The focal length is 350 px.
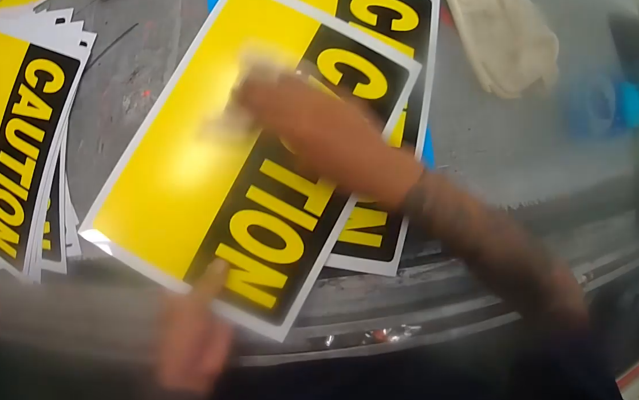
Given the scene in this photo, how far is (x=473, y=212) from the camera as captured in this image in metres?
0.32

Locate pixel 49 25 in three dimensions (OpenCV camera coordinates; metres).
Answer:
(-0.383, -0.241, 0.344)

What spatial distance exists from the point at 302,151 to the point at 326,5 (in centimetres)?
18.1

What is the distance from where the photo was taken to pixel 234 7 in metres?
0.35

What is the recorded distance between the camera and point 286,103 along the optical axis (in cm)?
32.0

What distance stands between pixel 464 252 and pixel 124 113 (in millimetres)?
416

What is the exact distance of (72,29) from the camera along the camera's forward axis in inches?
13.85

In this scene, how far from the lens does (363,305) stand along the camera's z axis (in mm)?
412

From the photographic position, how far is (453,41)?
15.57 inches

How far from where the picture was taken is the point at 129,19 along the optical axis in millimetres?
366

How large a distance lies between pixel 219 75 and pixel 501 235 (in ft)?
1.11

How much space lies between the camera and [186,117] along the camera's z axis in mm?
348

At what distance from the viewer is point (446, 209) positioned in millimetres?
322

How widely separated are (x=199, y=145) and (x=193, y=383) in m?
0.25

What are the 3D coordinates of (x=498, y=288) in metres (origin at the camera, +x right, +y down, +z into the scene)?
(0.193, 0.098, 0.336)

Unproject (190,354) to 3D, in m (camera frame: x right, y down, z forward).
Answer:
(-0.118, 0.151, 0.297)
